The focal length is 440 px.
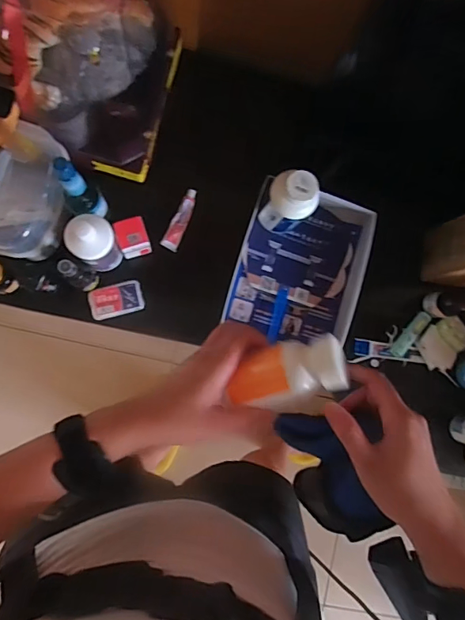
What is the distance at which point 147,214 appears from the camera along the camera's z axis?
871 mm

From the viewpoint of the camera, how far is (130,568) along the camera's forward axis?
1.050 feet

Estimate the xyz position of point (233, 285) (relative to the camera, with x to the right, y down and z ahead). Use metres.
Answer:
(0.002, -0.041, 0.747)

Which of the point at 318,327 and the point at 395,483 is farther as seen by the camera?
the point at 318,327

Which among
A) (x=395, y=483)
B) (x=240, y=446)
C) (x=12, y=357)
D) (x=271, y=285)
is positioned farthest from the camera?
(x=12, y=357)

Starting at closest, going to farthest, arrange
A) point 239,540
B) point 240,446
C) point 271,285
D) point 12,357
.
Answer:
point 239,540, point 271,285, point 240,446, point 12,357

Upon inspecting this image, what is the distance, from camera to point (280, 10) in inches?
27.67

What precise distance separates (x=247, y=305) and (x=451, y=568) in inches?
19.28

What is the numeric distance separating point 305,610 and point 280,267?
20.07 inches

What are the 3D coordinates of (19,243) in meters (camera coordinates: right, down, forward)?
(-0.284, -0.088, 0.593)

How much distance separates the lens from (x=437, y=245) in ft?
2.425

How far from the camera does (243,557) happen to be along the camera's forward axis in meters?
0.368

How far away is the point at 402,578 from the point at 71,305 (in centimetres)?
59.4

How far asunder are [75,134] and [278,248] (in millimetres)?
366

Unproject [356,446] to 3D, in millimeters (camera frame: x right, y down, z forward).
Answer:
(97, 107, 348)

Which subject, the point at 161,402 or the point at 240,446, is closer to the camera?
the point at 161,402

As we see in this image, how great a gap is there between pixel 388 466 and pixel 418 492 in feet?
0.093

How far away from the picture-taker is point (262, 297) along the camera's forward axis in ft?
2.461

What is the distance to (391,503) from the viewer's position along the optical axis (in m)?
0.344

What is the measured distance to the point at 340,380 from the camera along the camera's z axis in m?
0.352

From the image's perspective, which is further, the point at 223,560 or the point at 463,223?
the point at 463,223

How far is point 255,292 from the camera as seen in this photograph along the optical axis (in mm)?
751

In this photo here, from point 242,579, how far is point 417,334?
54.5 cm
